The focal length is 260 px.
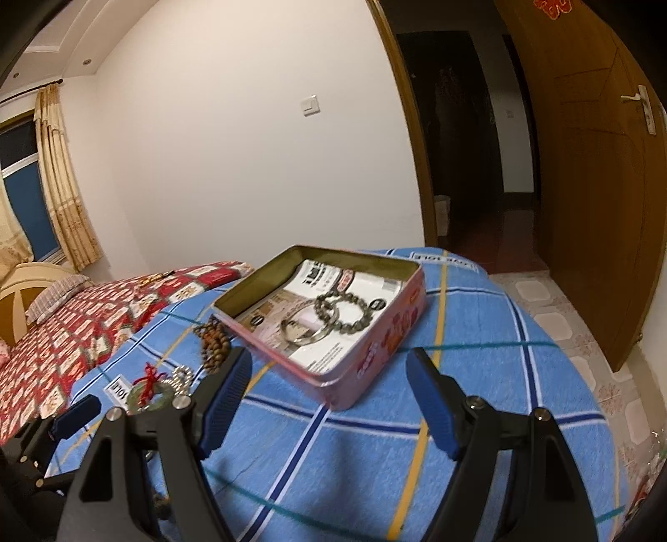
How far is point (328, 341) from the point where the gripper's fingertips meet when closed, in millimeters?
112

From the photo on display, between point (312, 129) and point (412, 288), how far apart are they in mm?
1171

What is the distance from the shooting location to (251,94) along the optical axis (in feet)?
3.376

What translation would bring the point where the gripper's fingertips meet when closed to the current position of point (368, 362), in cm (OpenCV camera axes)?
(3.0, 2.0, 5.0)

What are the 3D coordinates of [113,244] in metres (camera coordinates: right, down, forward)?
(-1.867, -0.358, 1.651)

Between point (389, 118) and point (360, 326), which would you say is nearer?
point (360, 326)

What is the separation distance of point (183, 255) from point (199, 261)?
163 mm

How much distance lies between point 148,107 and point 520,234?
2.973m

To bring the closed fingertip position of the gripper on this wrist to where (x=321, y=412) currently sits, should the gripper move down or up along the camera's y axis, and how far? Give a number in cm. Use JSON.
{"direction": "down", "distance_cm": 6.0}

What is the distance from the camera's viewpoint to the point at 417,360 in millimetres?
99

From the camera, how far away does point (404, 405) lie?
16.0cm

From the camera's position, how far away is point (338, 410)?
172mm

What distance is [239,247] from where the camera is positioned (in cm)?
157.7

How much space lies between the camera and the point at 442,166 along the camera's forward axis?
225.2cm

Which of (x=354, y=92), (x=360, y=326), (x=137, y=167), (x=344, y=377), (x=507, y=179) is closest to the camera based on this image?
(x=344, y=377)

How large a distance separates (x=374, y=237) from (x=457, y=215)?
144.8 cm

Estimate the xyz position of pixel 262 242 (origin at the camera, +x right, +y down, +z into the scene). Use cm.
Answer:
(-38.9, -25.6, 151.3)

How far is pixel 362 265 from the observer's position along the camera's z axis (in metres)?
0.290

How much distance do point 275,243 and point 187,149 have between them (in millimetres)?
867

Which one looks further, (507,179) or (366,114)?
(507,179)

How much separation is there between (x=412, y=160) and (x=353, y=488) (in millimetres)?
1233

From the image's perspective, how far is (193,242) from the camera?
165.6cm

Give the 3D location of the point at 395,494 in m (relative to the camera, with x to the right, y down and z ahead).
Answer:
(0.040, 0.120, 0.105)

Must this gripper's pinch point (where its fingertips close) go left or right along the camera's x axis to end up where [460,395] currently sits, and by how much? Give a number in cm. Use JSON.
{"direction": "right", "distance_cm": 4.6}

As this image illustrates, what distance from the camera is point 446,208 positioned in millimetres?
1732

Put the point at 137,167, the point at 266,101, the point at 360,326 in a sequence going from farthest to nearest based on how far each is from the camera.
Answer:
the point at 137,167, the point at 266,101, the point at 360,326

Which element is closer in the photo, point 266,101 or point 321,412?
point 321,412
